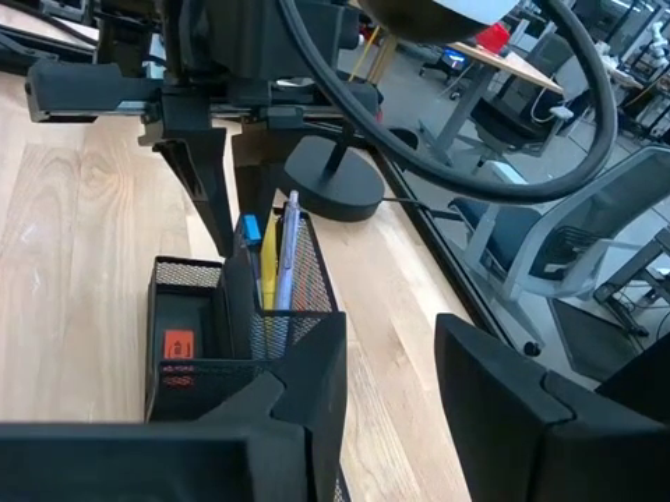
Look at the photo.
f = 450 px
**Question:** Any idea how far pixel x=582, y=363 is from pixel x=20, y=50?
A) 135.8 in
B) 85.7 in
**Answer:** B

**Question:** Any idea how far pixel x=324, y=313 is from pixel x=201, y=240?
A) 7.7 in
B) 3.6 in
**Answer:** A

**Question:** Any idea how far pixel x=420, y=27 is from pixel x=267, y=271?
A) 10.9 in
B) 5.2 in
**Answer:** A

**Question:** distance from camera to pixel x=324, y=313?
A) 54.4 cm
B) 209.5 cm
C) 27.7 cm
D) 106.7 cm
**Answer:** C

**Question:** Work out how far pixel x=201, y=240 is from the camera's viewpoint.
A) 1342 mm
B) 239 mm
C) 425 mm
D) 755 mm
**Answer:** C

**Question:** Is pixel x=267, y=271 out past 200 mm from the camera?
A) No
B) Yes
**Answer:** B

